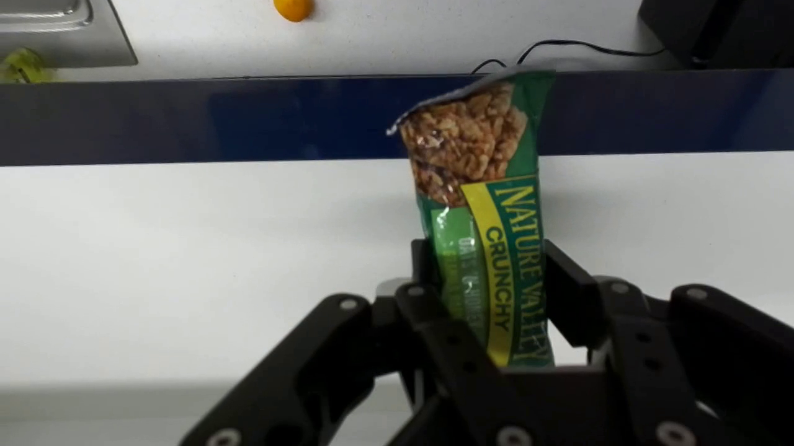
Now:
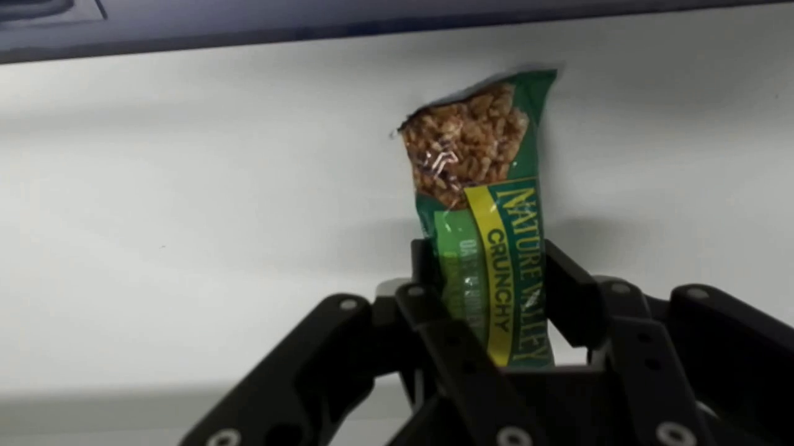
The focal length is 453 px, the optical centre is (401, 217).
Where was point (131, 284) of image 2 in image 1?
[205, 302]
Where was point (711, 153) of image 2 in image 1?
[627, 233]
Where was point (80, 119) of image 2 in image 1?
[206, 196]
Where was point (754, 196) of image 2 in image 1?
[657, 260]
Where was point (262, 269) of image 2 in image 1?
[307, 294]
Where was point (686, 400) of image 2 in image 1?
on the gripper
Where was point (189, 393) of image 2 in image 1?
[225, 386]
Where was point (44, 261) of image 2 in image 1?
[144, 284]
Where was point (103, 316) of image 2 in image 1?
[174, 324]
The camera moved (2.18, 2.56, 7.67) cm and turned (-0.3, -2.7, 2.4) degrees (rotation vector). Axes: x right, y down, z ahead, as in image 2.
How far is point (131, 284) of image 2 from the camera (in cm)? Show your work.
Match in image 1: (205, 302)
Lens distortion: small
Without the rotation = (205, 302) rotated by (0.3, 2.7, -2.4) degrees = (234, 306)
Shift in x = 234 − 131 = 103 px
Pixels from centre = 234 − 401 = -167 px
Depth = (focal length × move right − pixels from centre × move ahead) ÷ shift = (453 × 2.18 − (-167) × 7.67) ÷ 103 = (987.54 − (-1280.89)) ÷ 103 = 2268.43 ÷ 103 = 22.0 cm
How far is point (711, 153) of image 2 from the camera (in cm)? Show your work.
Match in image 1: (627, 233)
Lens distortion: small
Without the rotation = (627, 233) rotated by (0.3, 2.7, -2.4) degrees = (655, 221)
Shift in y = 221 − 153 = 68 px
Pixels from centre = 221 − 217 = 4 px
Depth = (focal length × move down − pixels from centre × move ahead) ÷ shift = (453 × 2.56 − 4 × 7.67) ÷ 68 = (1159.68 − 30.68) ÷ 68 = 1129 ÷ 68 = 16.6 cm
